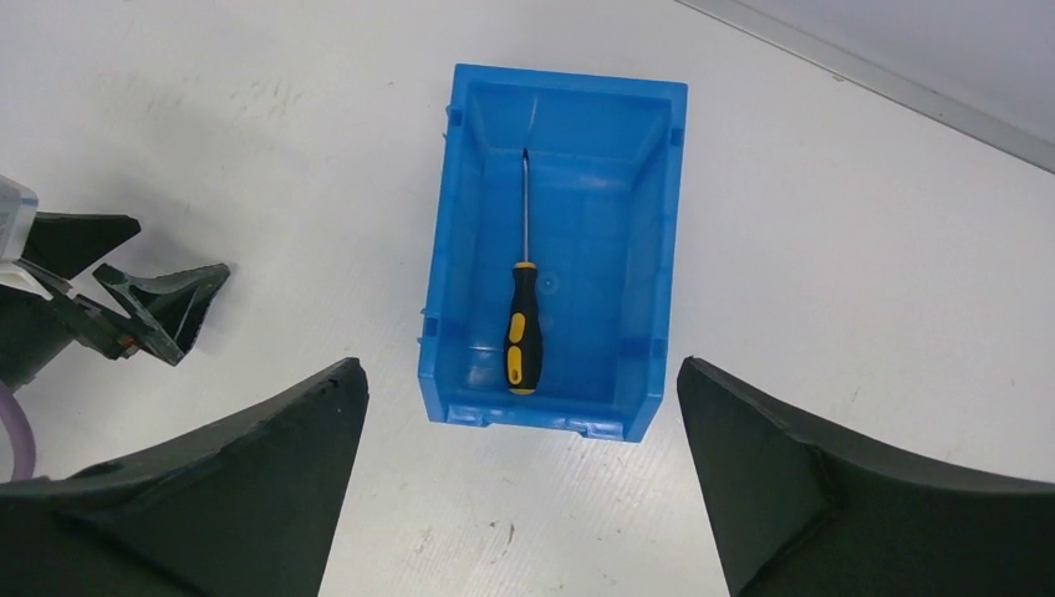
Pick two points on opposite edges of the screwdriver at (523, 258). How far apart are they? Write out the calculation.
True span ≈ 19.8 cm
Edges: (523, 151), (523, 393)
Span in the image = 393 - 151 = 242 px
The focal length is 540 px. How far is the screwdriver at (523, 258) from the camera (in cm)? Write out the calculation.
Distance from the camera = focal length * true span / span in the image = 540 * 19.8 / 242 = 44.2 cm
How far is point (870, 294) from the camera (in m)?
0.441
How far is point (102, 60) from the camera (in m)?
0.461
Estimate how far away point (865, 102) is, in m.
0.456
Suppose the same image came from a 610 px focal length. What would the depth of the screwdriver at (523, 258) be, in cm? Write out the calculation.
Distance from the camera = focal length * true span / span in the image = 610 * 19.8 / 242 = 49.9 cm
